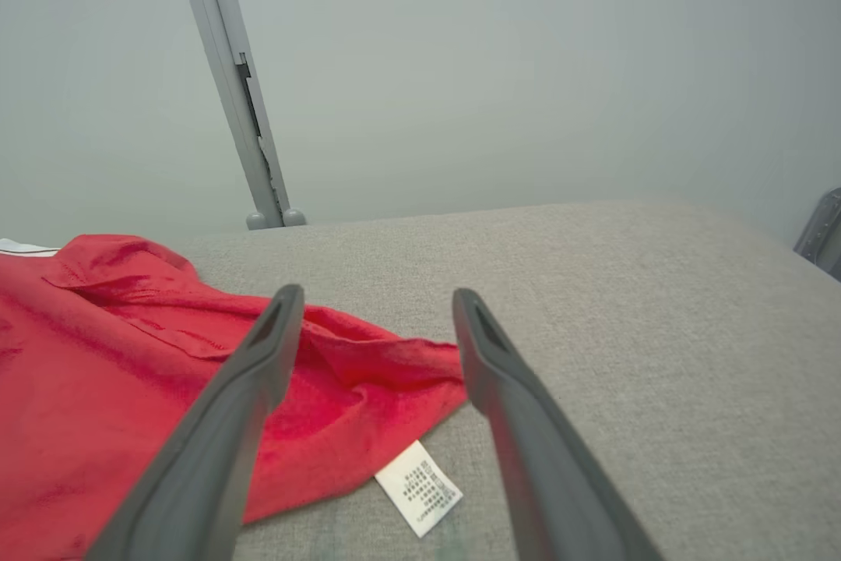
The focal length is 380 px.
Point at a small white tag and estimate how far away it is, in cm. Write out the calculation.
Pixel: (417, 485)
Edges: (397, 506), (440, 471)
Span in the image = √((440 - 397)² + (506 - 471)²) = 55 px
Physical span ≈ 2.4 cm
Distance = focal length · physical span / span in the image = 380 · 2.4 / 55 = 16.6 cm
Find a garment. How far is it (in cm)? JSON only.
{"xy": [82, 344], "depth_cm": 23.8}
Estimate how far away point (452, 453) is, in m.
0.178
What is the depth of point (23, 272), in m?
0.274
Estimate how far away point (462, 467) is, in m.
0.173
